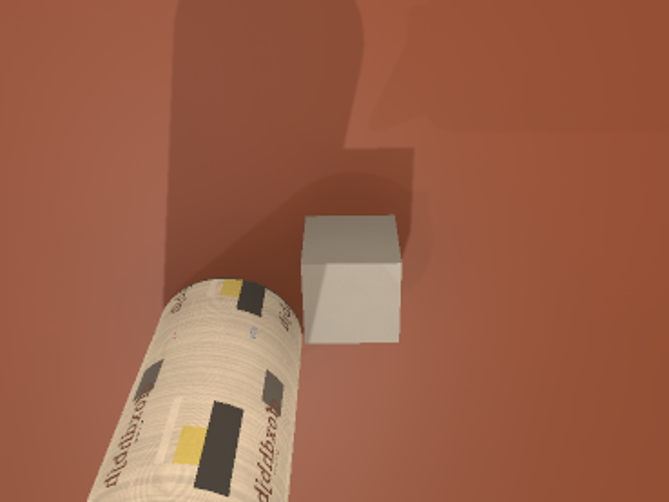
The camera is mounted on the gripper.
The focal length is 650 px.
### Along the viewing direction, how far away is pixel (504,466)?
[a] 289 millimetres
[b] 626 millimetres
a

### Which is the more distant of the can at (193,477) and the block at (350,279)?
[a] the block
[b] the can
a

### What's the range from the camera to pixel (619,234)?
[a] 151 millimetres
[b] 227 millimetres
b

### Estimate the distance from the camera to pixel (588,314).
[a] 437 millimetres
[b] 77 millimetres
[c] 245 millimetres
[d] 138 millimetres
c

